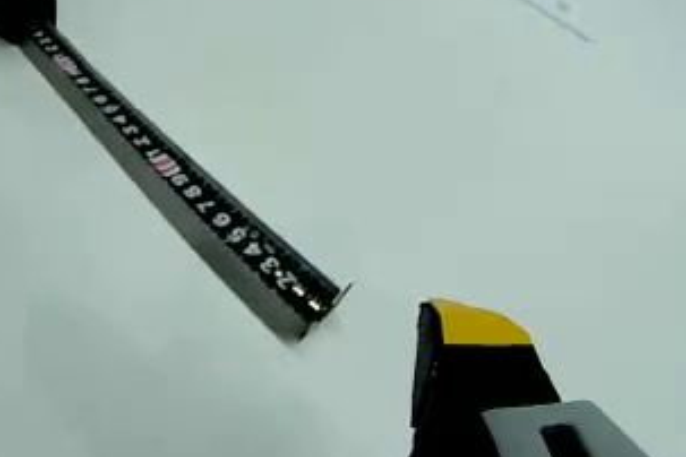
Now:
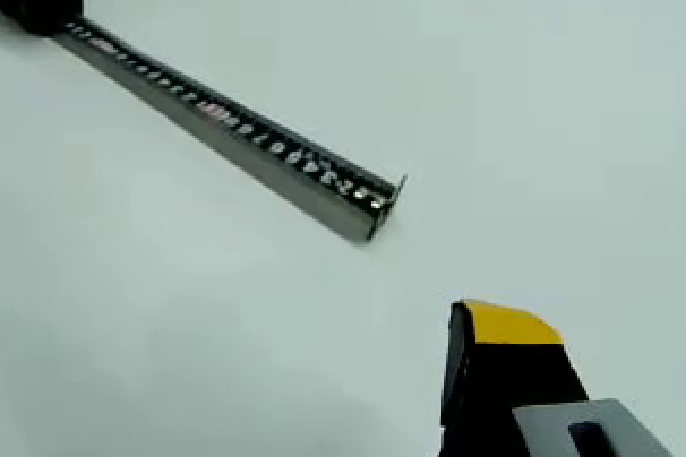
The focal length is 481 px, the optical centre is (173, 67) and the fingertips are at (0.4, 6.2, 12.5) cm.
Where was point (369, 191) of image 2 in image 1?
[309, 291]
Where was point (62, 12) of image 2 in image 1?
[32, 18]
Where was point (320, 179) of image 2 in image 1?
[259, 267]
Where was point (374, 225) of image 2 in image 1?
[306, 328]
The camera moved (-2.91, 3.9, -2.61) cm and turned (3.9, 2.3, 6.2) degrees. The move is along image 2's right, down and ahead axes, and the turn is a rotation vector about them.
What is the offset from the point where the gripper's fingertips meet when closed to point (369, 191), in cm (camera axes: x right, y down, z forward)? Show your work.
In image 1: (309, 291)
Lens distortion: too large to triangulate
Depth by eye: about 19.4 cm
Right of the camera: about 8.6 cm
Down from the camera: about 5.5 cm
Offset = (right, down, depth) - fingertips = (8.6, 5.5, 19.4) - (0.4, 6.2, 12.5) = (8.2, -0.7, 6.9) cm
Would closing now pinch that exact spot? no
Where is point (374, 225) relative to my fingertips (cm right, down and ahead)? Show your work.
In image 1: (306, 328)
Lens distortion: too large to triangulate
Depth by eye: about 18.2 cm
Right of the camera: about 8.5 cm
Down from the camera: about 6.6 cm
Offset = (right, down, depth) - fingertips = (8.5, 6.6, 18.2) - (0.4, 6.2, 12.5) = (8.1, 0.4, 5.7) cm
Would closing now pinch that exact spot? no
